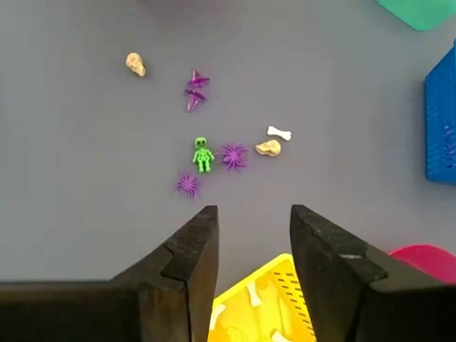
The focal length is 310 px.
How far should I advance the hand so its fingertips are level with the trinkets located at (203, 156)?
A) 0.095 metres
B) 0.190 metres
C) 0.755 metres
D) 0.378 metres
B)
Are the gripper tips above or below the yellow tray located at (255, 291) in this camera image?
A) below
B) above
B)
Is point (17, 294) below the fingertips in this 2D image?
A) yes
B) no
A)
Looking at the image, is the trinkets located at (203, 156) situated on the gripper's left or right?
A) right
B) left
B)
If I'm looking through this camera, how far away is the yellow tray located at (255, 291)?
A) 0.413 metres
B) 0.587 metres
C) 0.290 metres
C)
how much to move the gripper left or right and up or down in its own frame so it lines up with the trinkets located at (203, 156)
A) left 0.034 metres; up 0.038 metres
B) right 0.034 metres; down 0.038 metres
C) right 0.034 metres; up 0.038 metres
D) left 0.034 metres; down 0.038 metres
D)
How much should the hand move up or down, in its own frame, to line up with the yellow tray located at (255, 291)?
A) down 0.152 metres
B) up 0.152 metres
A)
